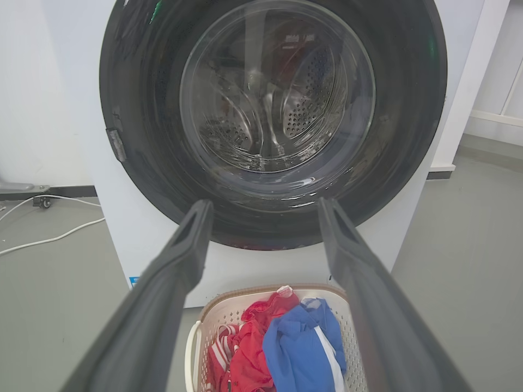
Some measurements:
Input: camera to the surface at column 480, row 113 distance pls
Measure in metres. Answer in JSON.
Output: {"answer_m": 1.515}
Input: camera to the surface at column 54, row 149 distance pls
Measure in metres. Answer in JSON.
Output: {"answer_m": 1.010}
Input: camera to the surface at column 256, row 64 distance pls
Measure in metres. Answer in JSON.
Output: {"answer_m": 0.408}
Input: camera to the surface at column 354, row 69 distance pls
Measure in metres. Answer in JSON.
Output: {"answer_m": 0.402}
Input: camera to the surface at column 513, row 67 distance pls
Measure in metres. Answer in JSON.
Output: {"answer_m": 1.348}
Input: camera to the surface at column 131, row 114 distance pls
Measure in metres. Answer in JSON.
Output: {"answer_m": 0.373}
